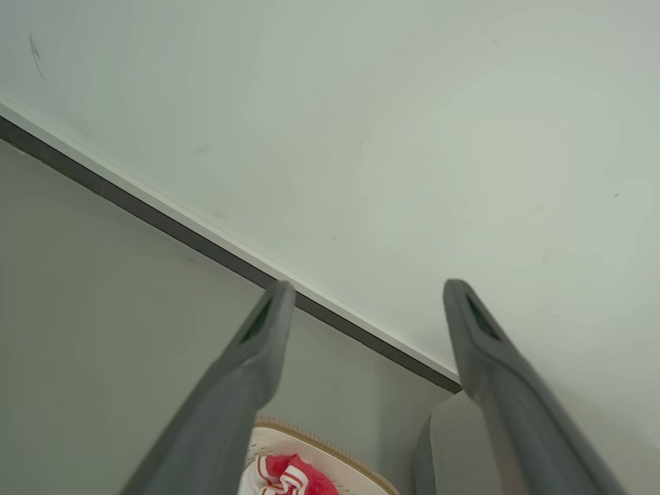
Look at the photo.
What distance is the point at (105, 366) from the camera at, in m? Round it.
Somewhere near 0.52 m.

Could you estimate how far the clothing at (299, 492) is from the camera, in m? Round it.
About 0.44 m.

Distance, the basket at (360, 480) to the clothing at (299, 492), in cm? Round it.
Approximately 9 cm.

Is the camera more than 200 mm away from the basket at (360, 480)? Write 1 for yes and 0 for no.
1

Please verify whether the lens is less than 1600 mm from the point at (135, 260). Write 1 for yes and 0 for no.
1

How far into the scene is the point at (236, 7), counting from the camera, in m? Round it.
Close to 0.51 m.

